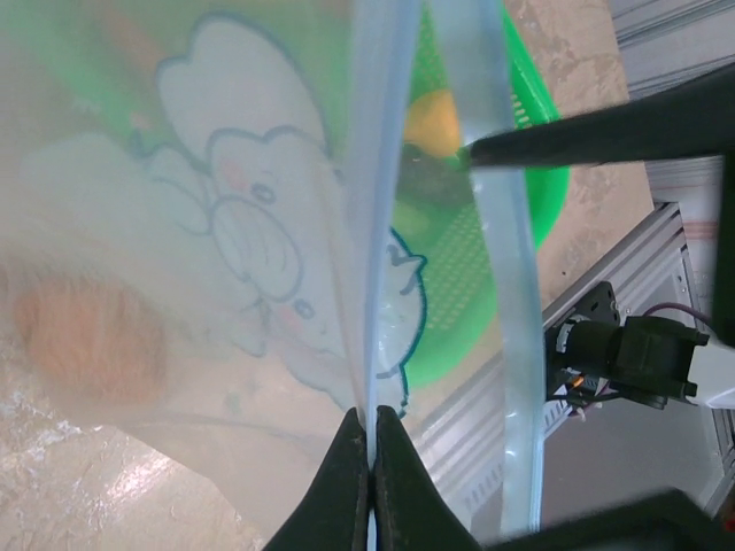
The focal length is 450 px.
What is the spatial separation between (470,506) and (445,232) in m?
0.31

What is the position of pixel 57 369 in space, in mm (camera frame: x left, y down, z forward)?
(196, 62, 284)

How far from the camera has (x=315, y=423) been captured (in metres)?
0.36

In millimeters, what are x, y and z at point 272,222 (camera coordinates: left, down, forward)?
(64, -36, 317)

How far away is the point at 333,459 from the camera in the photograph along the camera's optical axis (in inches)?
2.80

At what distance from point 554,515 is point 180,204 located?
569 millimetres

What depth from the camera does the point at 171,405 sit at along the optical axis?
31.9 centimetres

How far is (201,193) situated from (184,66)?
0.09 metres

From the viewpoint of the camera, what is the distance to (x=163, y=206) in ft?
0.99

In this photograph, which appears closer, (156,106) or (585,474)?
(156,106)

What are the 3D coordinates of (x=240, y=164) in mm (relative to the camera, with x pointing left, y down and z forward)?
(86, -75, 313)

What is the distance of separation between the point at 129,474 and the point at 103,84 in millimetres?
263

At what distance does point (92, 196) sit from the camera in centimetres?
28.5

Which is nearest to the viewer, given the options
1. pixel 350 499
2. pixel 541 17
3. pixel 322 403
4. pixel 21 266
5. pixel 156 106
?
pixel 350 499

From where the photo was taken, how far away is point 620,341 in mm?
465

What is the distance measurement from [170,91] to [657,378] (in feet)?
1.56

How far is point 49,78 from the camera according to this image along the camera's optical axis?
0.884 ft

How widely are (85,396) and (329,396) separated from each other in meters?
0.17

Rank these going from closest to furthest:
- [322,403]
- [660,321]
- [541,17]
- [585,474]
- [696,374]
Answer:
[322,403]
[696,374]
[660,321]
[541,17]
[585,474]

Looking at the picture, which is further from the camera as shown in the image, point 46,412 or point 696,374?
point 696,374

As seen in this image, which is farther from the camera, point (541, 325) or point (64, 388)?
point (541, 325)

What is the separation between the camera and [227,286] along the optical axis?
0.32 meters

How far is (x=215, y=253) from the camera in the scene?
31.5cm
